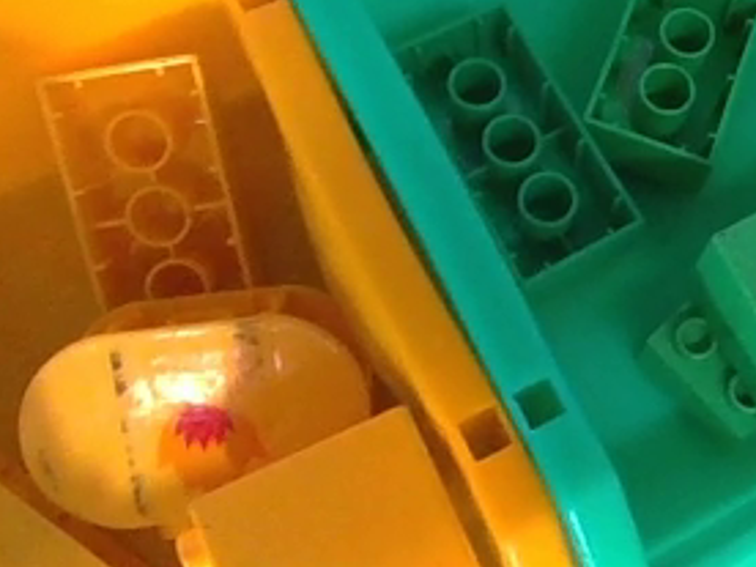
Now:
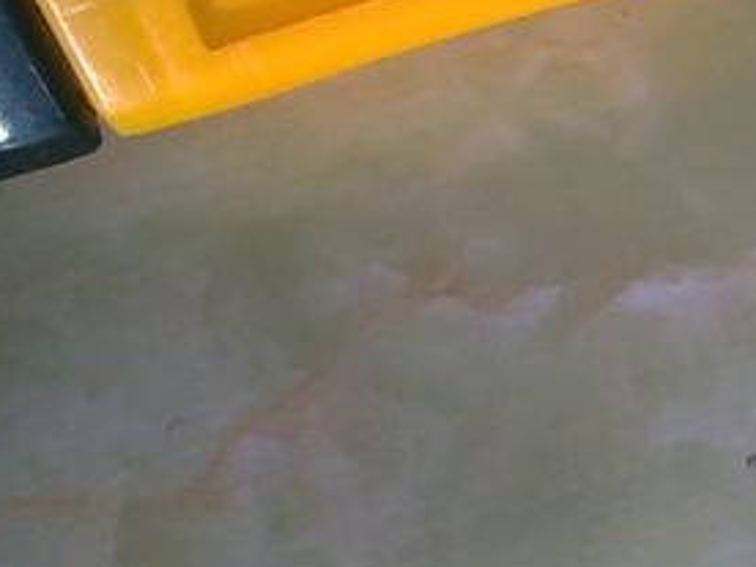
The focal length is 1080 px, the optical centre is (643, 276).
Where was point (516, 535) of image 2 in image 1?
out of view
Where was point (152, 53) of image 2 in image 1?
out of view
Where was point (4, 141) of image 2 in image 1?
out of view
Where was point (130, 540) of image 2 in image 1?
out of view
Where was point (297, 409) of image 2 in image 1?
out of view
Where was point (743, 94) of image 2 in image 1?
out of view
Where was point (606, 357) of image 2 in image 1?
out of view
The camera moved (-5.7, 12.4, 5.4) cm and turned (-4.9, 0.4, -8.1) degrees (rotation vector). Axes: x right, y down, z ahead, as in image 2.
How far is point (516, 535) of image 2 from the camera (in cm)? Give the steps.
Match in image 1: out of view, so can't triangulate
Depth by eye ≈ 16.4 cm
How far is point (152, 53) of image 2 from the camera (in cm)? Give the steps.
Match in image 1: out of view, so can't triangulate
Depth by eye ≈ 12.8 cm
